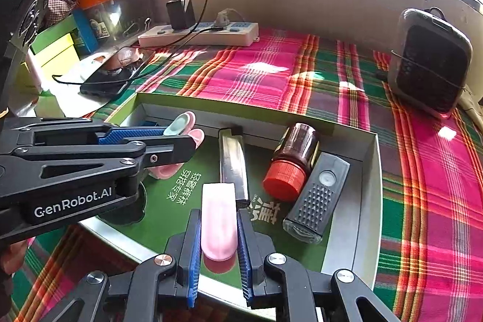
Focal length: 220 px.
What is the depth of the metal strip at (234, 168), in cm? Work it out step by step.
Actual span ~ 2.0 cm
Endpoints: (220, 170), (245, 167)
Apparent span = sqrt((245 - 220)**2 + (170 - 167)**2) = 25 px
Depth = focal length * actual span / apparent span = 220 * 2.0 / 25 = 17.6 cm
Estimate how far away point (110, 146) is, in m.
0.101
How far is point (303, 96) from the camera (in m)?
0.243
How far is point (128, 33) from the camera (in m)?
0.521
